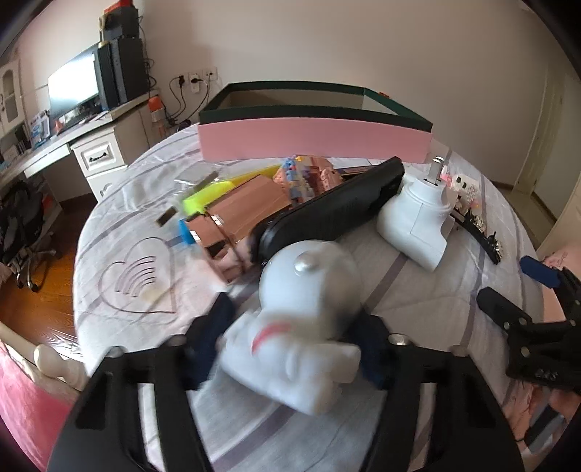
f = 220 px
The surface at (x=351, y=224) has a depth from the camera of 14 centimetres.
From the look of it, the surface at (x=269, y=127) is 21 centimetres from the camera.
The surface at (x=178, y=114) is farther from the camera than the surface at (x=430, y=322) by 98 centimetres.
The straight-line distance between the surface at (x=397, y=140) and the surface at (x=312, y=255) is 22 centimetres.
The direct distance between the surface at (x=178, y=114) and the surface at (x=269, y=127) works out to 125 centimetres.
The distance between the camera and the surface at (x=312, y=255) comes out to 9 centimetres.
